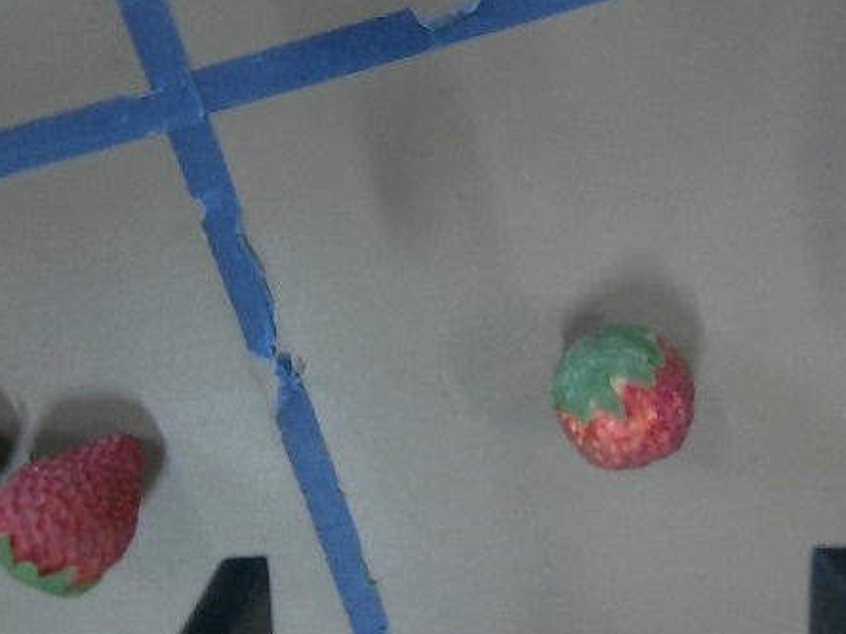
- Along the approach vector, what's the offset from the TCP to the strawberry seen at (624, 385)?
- 3.3 cm
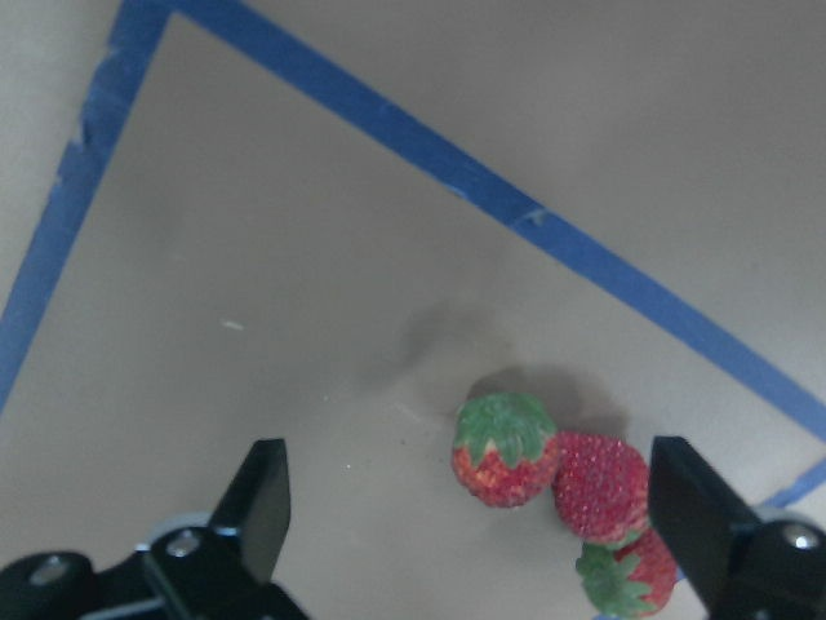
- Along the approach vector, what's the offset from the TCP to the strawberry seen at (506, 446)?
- 0.6 cm
